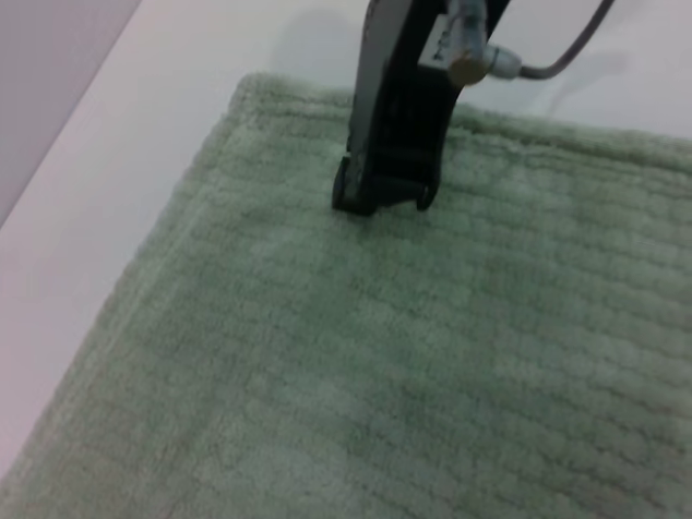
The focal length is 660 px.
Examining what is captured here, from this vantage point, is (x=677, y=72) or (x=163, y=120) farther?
(x=163, y=120)

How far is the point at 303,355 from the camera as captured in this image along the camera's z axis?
0.259 metres

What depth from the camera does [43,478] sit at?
27.8 cm

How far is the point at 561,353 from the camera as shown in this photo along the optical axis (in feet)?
0.735

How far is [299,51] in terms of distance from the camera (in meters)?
0.335

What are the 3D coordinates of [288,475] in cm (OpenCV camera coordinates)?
(-2.1, 7.8, 23.9)

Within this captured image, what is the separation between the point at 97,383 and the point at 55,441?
29mm

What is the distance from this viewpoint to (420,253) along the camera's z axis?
260 millimetres

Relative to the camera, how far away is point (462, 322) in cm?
24.2

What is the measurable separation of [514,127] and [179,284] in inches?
6.26

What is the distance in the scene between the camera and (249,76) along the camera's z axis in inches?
13.36

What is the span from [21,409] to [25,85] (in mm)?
173

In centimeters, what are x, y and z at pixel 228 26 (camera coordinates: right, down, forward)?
(-6.4, -12.7, 36.5)

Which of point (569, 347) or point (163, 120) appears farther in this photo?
point (163, 120)

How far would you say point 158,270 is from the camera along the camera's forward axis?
0.307 m

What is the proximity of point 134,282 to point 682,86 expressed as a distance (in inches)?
9.55

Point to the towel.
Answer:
(414,357)

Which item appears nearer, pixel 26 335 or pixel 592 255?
pixel 592 255
